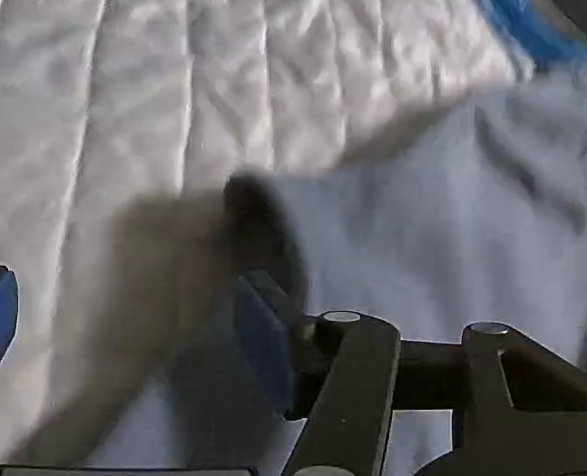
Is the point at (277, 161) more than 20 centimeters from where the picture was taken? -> yep
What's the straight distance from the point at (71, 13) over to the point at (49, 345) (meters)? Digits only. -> 0.133
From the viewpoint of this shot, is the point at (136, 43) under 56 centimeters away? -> yep
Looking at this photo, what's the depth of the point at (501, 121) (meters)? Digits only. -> 0.381
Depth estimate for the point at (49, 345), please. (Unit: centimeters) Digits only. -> 19.9
